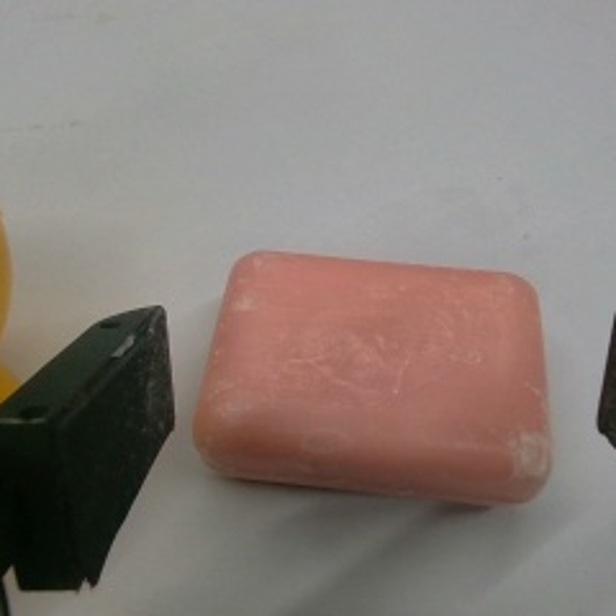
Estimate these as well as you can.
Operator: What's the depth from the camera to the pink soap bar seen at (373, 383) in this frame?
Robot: Approximately 12.0 centimeters.
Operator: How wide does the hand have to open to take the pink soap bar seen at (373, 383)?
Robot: roughly 7.4 centimeters
